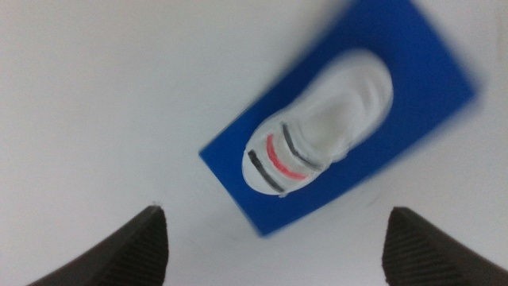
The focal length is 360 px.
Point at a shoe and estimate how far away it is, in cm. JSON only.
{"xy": [318, 130], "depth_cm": 23.0}
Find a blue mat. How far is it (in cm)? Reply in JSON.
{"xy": [432, 64], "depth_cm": 23.4}
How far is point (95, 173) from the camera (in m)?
0.359
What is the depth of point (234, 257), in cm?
32.7
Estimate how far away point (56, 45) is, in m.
0.334
